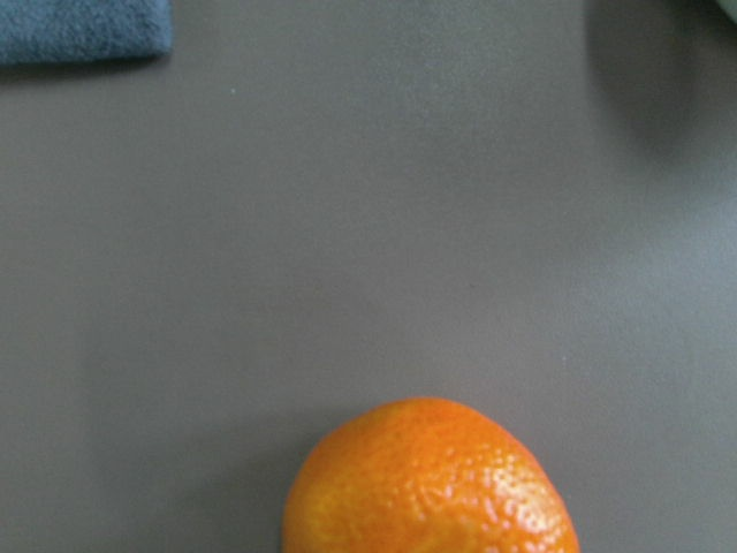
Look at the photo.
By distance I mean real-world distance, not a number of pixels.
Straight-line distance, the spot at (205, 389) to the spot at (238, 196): 6.1 cm.
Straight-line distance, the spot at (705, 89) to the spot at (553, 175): 5.8 cm.
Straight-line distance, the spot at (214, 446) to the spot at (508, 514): 9.3 cm.
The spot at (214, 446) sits 16.4 cm from the camera.
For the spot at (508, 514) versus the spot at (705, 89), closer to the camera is the spot at (508, 514).
